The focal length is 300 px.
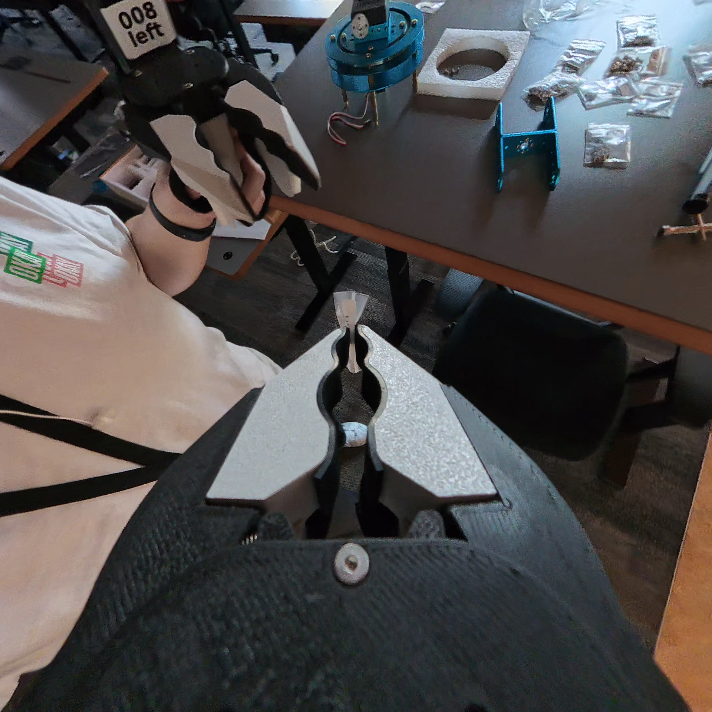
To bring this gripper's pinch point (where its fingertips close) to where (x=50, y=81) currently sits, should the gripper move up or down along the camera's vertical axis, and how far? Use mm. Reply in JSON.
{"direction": "up", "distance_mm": 1511}

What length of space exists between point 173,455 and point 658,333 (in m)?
0.447

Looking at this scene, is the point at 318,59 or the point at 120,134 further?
the point at 120,134

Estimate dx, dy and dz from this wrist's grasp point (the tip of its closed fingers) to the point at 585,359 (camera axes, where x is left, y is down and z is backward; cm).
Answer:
(-69.6, 2.3, -74.9)

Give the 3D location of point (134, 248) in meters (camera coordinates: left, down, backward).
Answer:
(0.249, -0.121, -0.335)

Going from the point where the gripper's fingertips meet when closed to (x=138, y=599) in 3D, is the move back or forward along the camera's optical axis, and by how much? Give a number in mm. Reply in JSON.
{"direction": "back", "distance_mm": 104}

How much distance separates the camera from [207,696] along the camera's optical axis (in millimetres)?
38

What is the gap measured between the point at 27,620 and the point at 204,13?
317.4cm

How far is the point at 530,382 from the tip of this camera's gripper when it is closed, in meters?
0.926

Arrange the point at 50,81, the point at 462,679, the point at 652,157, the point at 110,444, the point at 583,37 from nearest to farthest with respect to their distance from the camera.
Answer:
the point at 462,679 < the point at 110,444 < the point at 652,157 < the point at 583,37 < the point at 50,81

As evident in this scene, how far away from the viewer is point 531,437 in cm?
87.6

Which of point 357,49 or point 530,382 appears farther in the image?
point 530,382

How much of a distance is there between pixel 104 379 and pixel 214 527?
9.91 inches

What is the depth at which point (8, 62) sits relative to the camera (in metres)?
1.855

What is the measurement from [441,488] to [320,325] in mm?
1636

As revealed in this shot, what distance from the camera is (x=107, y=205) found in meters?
1.222

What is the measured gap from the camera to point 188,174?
0.177 metres

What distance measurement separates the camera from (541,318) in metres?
0.975

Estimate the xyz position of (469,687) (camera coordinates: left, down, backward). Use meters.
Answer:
(-0.015, 0.043, -0.038)

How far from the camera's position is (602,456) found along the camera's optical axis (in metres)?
1.207

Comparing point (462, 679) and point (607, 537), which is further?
point (607, 537)

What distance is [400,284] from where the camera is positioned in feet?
3.864

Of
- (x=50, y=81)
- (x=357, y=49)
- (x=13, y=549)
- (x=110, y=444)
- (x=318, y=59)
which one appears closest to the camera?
(x=13, y=549)

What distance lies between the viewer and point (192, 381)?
29.7 centimetres

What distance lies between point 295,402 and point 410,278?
5.450 feet

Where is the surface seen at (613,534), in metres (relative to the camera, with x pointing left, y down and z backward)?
(-0.962, 0.666, -1.117)

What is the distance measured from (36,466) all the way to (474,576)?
28.1cm
